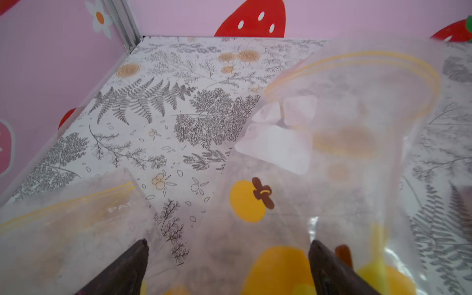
Input: Quick one: is the ziploc bag at (67, 230) leftward of the tool tip? True or false?
Output: True.
Input: Along the gripper's axis, how far is the ziploc bag at (67, 230) ahead of the jaws?
Output: 4 cm.
